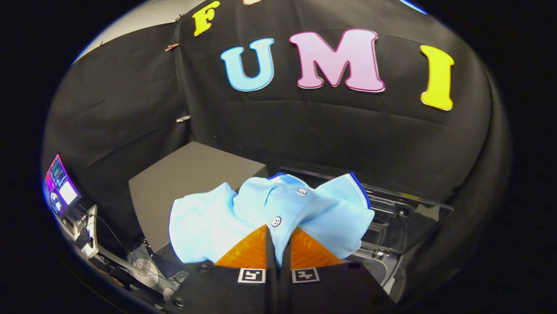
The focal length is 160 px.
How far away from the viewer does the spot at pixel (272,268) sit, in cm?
7.3
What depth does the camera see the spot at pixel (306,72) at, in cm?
57.9
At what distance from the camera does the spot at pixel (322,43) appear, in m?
0.465
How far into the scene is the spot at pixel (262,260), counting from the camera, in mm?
81
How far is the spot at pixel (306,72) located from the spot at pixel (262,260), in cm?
71.0
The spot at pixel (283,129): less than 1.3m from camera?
yes
